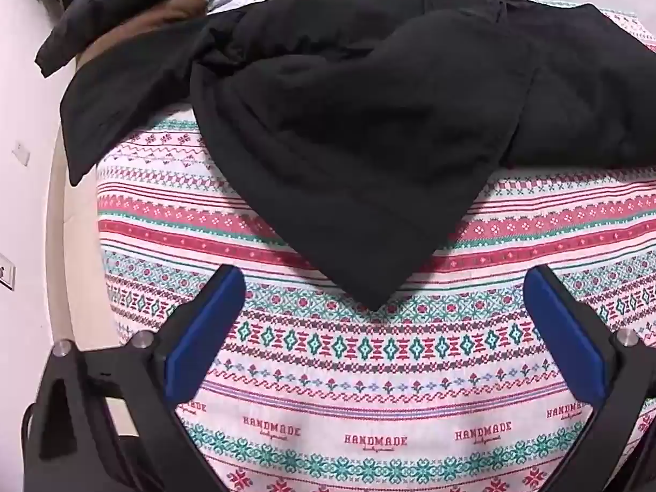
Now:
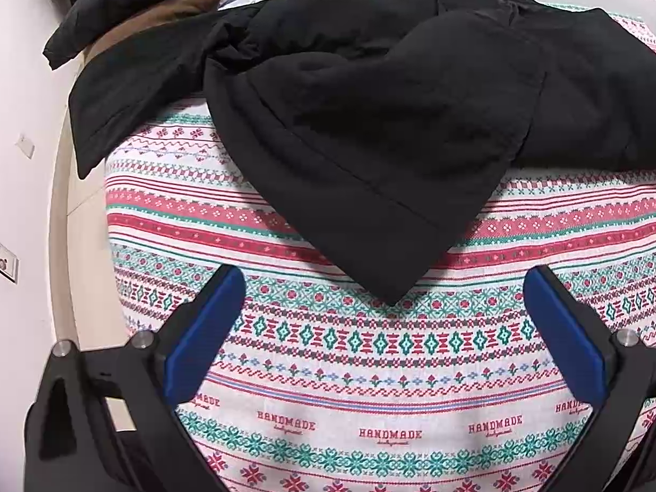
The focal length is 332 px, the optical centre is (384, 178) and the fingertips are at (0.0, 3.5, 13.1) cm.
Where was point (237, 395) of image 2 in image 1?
[223, 400]
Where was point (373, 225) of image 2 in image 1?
[356, 230]
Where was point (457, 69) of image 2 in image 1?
[443, 68]
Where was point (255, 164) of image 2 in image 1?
[238, 170]
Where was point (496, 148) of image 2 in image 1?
[485, 149]
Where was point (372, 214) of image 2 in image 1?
[355, 219]
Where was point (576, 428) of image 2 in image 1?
[569, 434]
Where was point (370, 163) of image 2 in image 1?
[354, 168]
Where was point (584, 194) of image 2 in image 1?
[575, 193]
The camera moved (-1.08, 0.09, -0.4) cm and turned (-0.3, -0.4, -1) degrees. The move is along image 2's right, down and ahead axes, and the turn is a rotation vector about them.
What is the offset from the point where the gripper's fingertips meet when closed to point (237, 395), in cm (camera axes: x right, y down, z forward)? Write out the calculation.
Same point in image 1: (223, 400)
Lens distortion: too large to triangulate
Depth by eye ≈ 17.8 cm
Right of the camera ≈ -10.2 cm
Down from the camera ≈ 15.2 cm
From the fingertips = (right, down, depth) − fingertips = (-10.2, 15.2, 17.8) − (0.0, 3.5, 13.1) = (-10.2, 11.7, 4.7) cm
If I closed now, would that point be between the fingertips? no
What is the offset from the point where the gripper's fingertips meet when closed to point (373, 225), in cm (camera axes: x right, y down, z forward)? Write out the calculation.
Same point in image 1: (356, 230)
Lens distortion: small
Corrected for the turn = (356, 230) rotated by (0.3, 0.4, 1) degrees = (357, 228)
Parallax in x = 357 − 373 = -16 px
Pixels from centre = 357 − 384 = -27 px
Depth = (focal length × move right − pixels from centre × move ahead) ÷ parallax = (332 × (-1.08) − (-27) × (-0.4)) ÷ (-16) = (-358.56 − 10.8) ÷ (-16) = -369.36 ÷ (-16) = 23.1 cm
Right of the camera = (x − centre x) × depth ÷ focal length = (373 − 384) × 23.1 ÷ 332 = -0.8 cm
Down from the camera = (y − centre y) × depth ÷ focal length = (225 − 178) × 23.1 ÷ 332 = 3.3 cm
From the fingertips = (right, down, depth) − fingertips = (-0.8, 3.3, 23.1) − (0.0, 3.5, 13.1) = (-0.8, -0.2, 10.0) cm
If I closed now, would that point be between the fingertips? no
